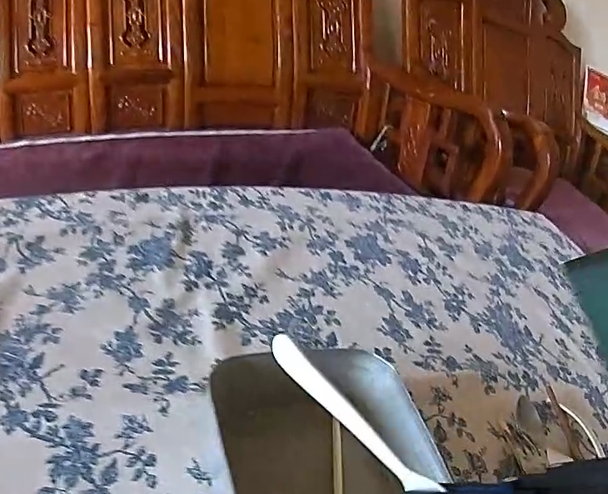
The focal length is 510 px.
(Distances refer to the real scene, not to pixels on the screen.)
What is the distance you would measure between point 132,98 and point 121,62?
0.312ft

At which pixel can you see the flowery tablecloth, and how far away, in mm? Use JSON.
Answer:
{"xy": [22, 348], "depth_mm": 340}

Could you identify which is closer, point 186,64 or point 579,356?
point 579,356

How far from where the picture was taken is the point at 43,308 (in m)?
0.39

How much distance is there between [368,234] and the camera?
606mm

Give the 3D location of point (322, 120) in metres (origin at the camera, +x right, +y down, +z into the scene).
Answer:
(0.061, -0.333, 1.327)

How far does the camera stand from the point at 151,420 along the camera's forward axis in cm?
30.9

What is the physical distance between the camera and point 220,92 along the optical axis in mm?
1219

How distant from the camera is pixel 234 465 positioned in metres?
0.29

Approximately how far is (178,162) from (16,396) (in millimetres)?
754

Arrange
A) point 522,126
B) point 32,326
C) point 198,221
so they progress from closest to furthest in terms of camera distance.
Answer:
point 32,326
point 198,221
point 522,126

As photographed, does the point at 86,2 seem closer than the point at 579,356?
No

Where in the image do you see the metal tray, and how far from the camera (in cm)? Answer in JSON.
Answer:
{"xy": [371, 398], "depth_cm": 33.3}

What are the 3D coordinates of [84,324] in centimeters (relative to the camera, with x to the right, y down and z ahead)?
(-17.4, 5.8, 37.8)

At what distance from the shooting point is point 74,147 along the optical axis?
1026 mm

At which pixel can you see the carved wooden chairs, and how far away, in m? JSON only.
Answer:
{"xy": [87, 39], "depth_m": 1.079}

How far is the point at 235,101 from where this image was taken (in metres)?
1.24

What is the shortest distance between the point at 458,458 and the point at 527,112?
1458 mm

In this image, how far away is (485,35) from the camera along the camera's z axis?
1.40m

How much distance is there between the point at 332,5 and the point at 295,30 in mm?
132
